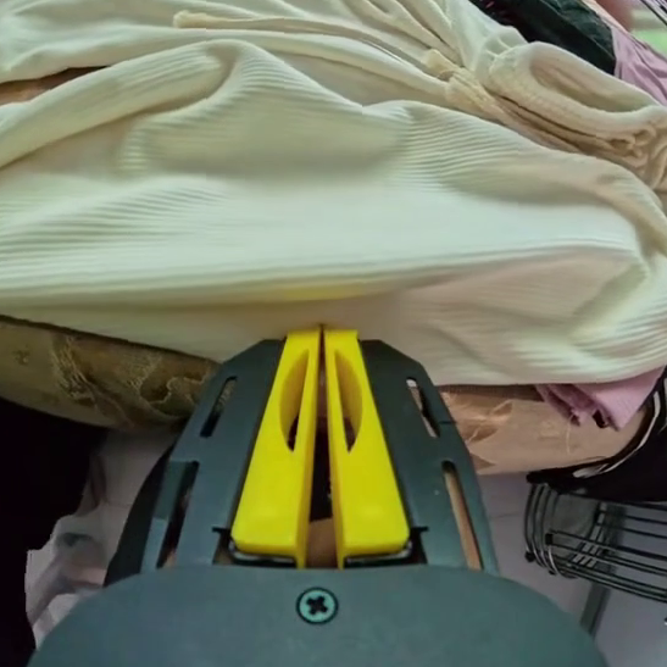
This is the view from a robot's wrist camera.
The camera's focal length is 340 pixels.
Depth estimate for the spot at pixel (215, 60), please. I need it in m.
Approximately 0.211 m.
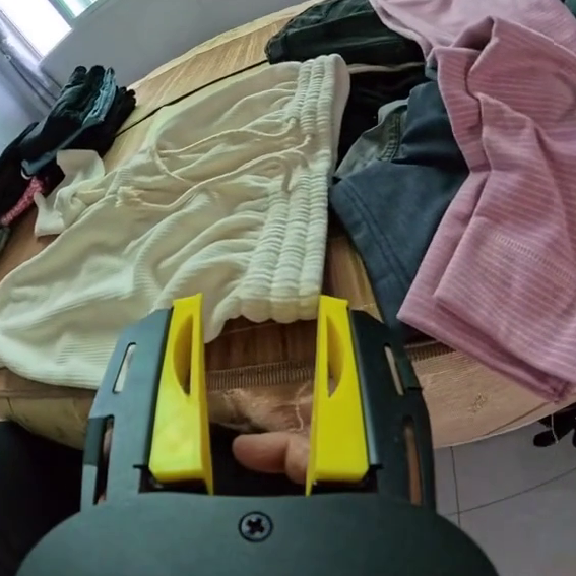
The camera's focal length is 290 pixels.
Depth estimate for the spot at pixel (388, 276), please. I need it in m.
Approximately 0.241 m.
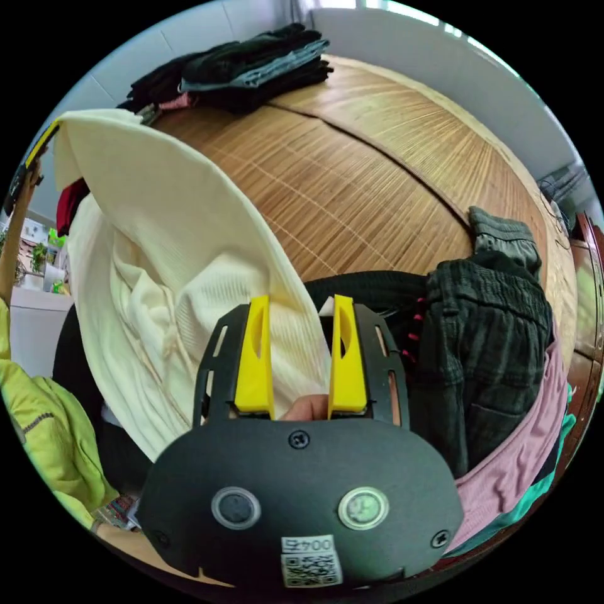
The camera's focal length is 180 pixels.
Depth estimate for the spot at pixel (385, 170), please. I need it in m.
Approximately 0.249 m.
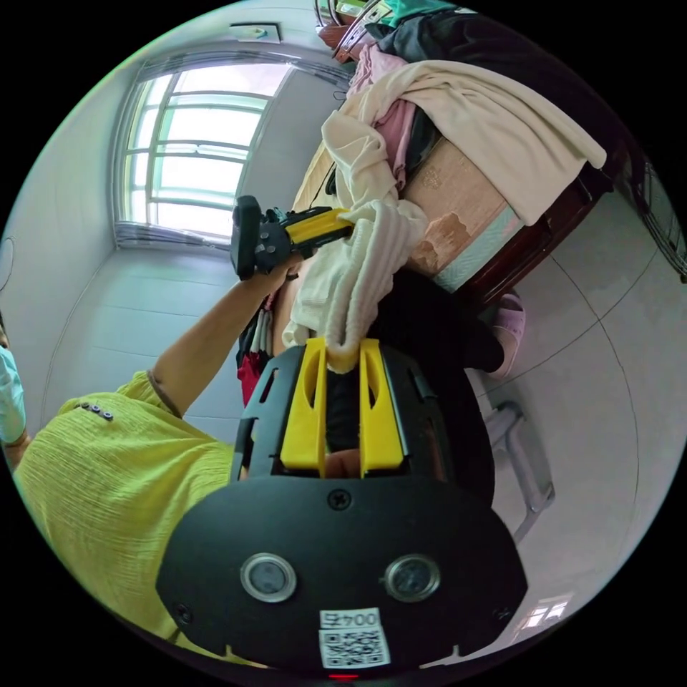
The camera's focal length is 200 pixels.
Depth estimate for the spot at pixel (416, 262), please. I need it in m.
Approximately 0.425 m.
